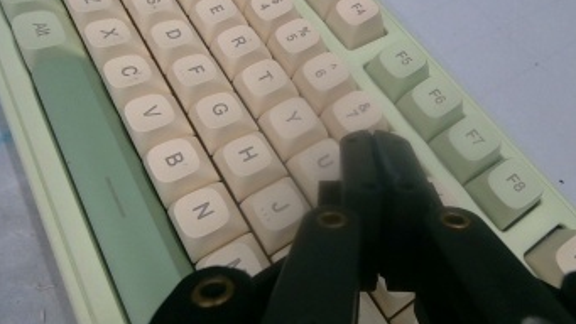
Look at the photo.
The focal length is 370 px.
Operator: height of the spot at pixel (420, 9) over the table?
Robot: 0.0 centimetres
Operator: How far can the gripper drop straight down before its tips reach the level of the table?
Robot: 3.4 centimetres
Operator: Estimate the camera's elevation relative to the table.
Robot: 13.2 centimetres
